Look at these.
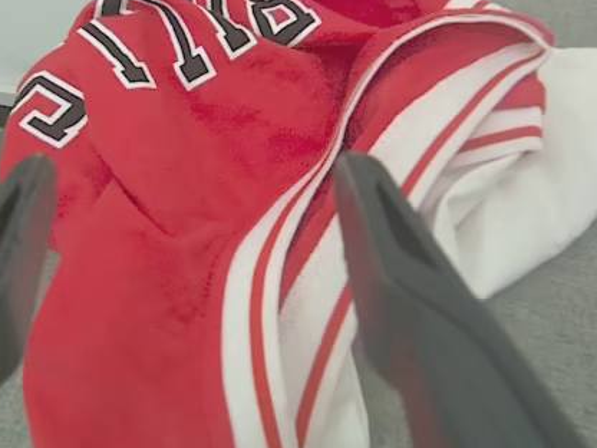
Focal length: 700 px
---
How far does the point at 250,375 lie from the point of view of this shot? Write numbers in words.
nineteen centimetres

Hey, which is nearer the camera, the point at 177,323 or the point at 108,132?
the point at 177,323

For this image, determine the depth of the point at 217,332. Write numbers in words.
twenty centimetres

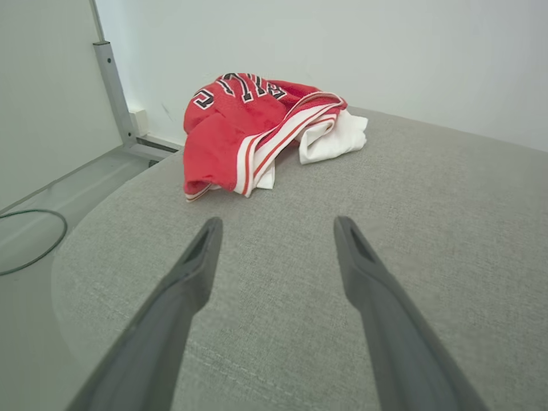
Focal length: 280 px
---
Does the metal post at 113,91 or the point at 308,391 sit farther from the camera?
the metal post at 113,91

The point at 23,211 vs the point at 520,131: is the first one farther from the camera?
yep

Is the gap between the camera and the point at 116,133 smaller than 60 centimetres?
nope

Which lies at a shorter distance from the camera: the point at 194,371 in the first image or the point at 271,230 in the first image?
the point at 194,371 in the first image

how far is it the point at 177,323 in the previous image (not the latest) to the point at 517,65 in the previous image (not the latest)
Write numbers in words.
fourteen centimetres

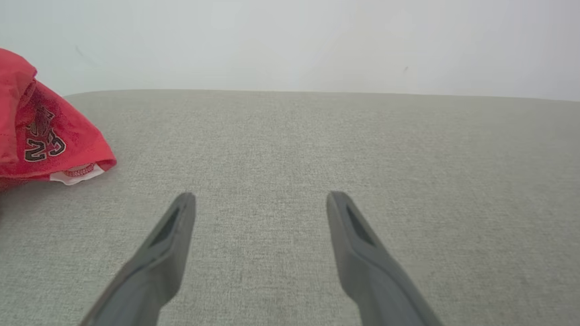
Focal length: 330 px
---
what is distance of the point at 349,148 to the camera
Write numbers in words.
thirty-two centimetres

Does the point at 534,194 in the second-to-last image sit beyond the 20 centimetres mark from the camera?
yep

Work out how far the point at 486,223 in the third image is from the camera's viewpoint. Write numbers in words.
twenty-five centimetres

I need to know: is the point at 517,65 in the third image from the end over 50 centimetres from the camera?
nope

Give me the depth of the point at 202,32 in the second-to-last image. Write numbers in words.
seventy-three centimetres

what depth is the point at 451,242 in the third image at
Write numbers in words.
twenty-three centimetres

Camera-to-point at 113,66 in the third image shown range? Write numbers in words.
fifty-nine centimetres

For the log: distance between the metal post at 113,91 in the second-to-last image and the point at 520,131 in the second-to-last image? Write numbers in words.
one hundred four centimetres

